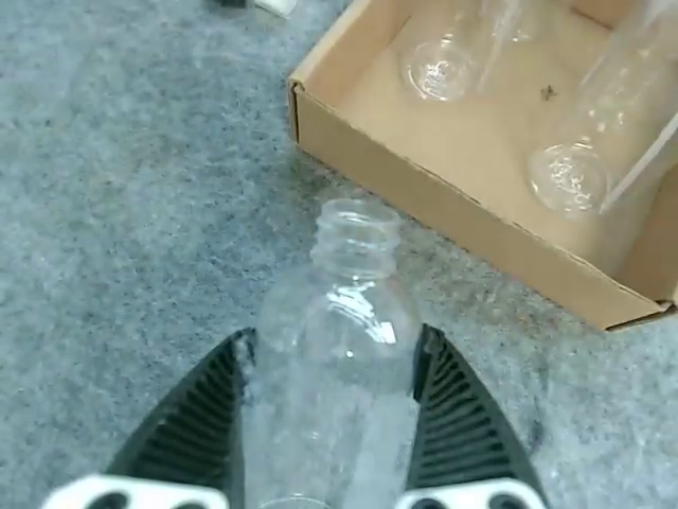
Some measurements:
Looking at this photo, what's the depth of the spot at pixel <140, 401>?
Roughly 0.169 meters.
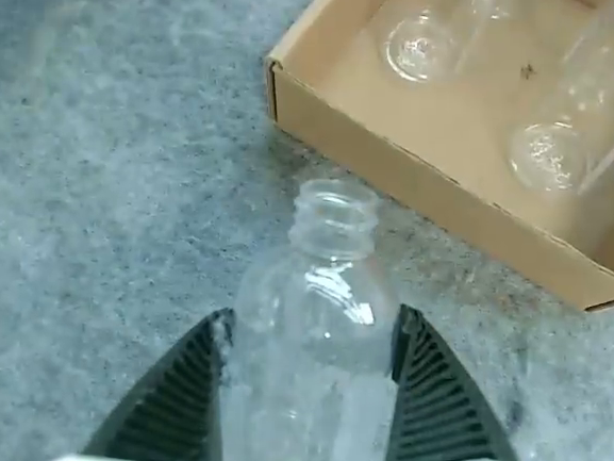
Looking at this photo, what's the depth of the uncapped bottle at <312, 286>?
Roughly 0.133 meters.
